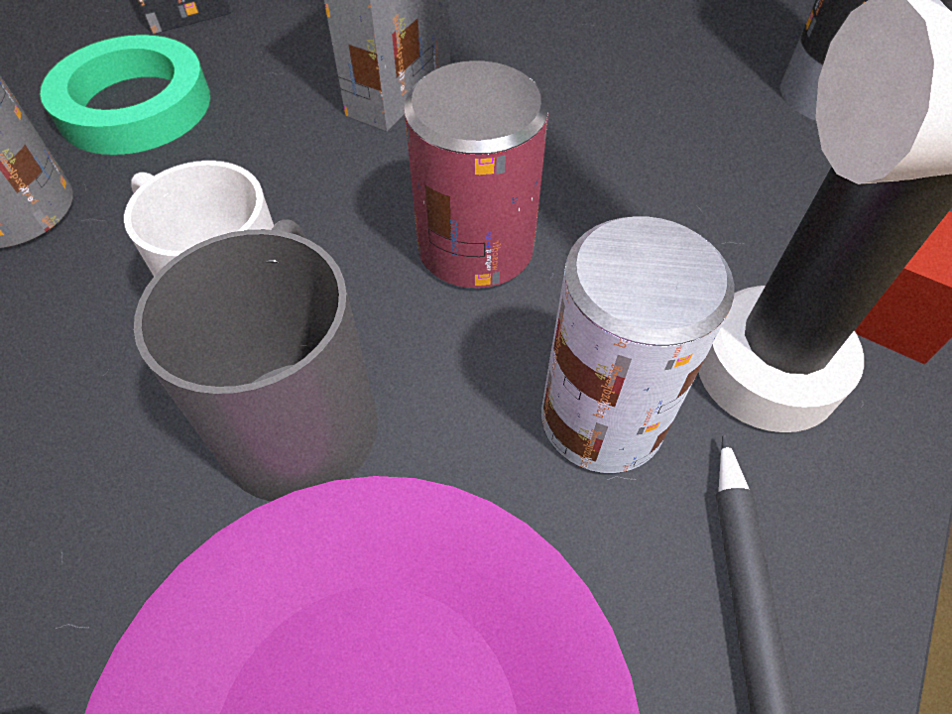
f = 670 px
distance from camera to the mug near (254,335)? Approximately 0.347 m.
Is it the can near (476,171) or pixel (355,308) that's closer to the camera? The can near (476,171).
Can you measure the mug near (254,335) to the can near (476,171)? Approximately 0.141 m.
Is pixel (290,213) more in the foreground than pixel (717,428)? No.
What's the range from the camera to pixel (438,428)? Approximately 0.360 m.
